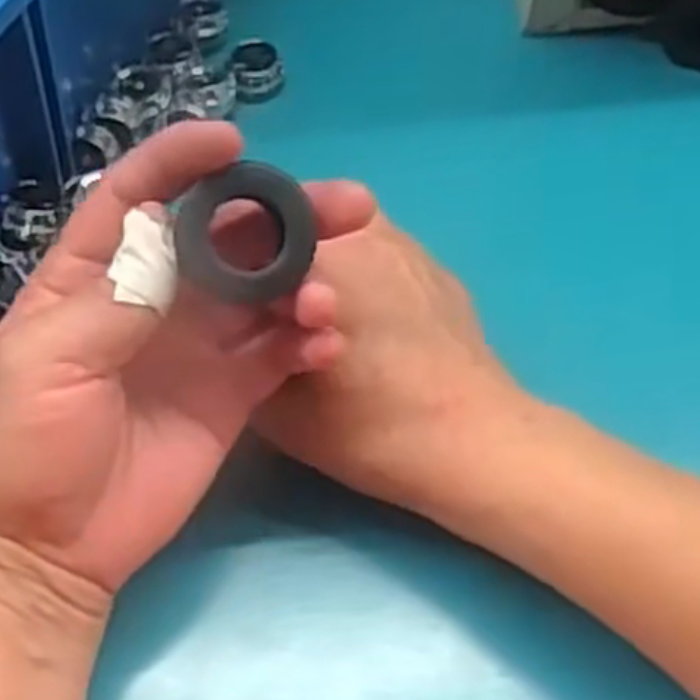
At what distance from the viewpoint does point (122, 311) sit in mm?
291

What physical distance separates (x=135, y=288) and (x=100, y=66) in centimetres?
19.8

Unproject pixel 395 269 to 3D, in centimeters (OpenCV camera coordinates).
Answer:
(1.3, -2.4, 34.6)

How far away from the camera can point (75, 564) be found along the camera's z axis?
29.8 centimetres

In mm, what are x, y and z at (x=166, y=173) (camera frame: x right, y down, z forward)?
(-49, -47, 295)

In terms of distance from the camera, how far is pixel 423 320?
342 millimetres

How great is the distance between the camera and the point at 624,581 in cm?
31.0

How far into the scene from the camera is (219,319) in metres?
0.321

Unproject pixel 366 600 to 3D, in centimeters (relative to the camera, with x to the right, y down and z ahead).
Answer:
(0.5, 7.9, 34.9)

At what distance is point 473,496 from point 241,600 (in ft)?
0.265

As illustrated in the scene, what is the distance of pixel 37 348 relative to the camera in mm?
282

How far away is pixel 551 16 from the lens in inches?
19.58

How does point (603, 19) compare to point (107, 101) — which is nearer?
point (107, 101)

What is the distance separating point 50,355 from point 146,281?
1.26 inches

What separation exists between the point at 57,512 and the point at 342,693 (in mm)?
108

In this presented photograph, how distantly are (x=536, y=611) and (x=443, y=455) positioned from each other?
58mm

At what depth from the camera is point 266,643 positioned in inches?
13.44

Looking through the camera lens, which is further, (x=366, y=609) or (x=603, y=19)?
(x=603, y=19)

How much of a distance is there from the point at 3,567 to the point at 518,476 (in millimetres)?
144

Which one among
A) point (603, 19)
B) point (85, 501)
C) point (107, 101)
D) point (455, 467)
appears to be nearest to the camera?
point (85, 501)

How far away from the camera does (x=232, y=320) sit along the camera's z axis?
0.322 metres

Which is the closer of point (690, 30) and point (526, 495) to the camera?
point (526, 495)

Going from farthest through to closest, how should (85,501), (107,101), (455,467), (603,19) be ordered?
(603,19), (107,101), (455,467), (85,501)
